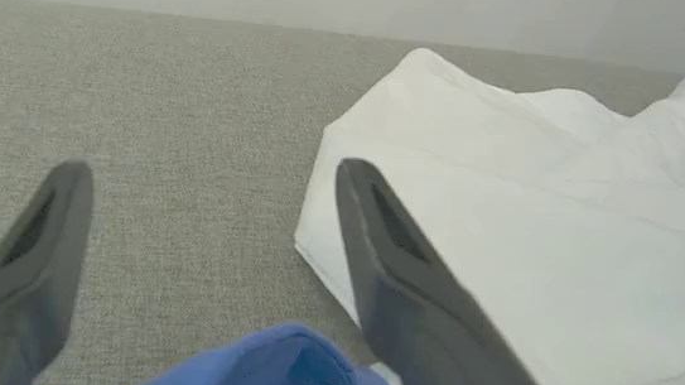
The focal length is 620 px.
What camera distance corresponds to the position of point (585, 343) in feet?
0.759

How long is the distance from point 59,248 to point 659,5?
0.739 m

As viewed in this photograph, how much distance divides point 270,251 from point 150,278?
46mm

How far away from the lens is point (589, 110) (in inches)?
14.72

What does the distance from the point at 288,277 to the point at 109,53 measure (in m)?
0.182

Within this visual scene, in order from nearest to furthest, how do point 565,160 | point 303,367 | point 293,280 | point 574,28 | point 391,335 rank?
point 391,335
point 303,367
point 293,280
point 565,160
point 574,28

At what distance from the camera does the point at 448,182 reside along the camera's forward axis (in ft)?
0.854

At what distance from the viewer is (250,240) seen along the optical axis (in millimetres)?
238

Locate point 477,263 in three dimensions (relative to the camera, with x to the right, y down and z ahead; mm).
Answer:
(47, 25, 241)

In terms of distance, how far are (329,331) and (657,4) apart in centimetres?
62.7

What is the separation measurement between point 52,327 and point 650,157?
32.6 centimetres

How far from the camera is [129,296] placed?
20.6 cm

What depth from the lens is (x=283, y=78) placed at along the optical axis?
344 millimetres

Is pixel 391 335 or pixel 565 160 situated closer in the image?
pixel 391 335

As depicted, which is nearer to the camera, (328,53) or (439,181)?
(439,181)

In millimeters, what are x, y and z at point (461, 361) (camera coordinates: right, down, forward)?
(12, 18, 72)

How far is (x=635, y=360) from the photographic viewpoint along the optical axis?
230 millimetres

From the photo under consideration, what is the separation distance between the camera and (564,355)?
0.228m

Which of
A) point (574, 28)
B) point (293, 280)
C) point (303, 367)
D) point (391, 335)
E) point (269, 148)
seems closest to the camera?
point (391, 335)

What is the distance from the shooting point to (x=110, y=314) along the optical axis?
0.199 m

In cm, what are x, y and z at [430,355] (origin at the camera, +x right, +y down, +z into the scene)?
(0.9, 1.8, 7.4)

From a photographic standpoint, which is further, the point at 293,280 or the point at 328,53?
the point at 328,53

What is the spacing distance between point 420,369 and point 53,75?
0.923 ft
